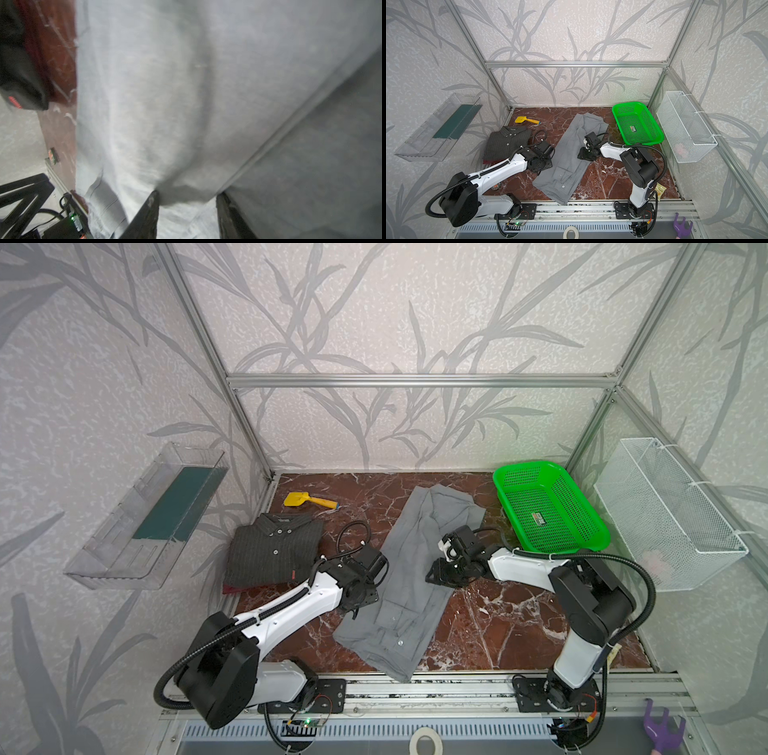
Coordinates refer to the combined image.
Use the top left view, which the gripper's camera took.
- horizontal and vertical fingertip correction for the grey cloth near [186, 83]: right 0.1 centimetres / up 7.3 centimetres
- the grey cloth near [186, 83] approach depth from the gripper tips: 0.8 centimetres
